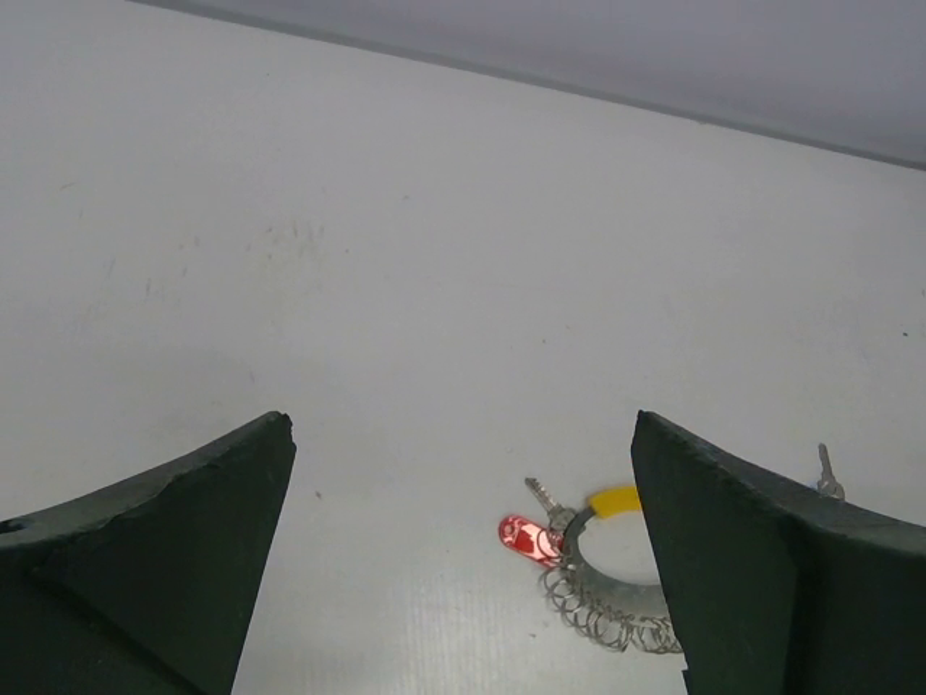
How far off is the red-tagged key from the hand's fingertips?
~25.9 centimetres
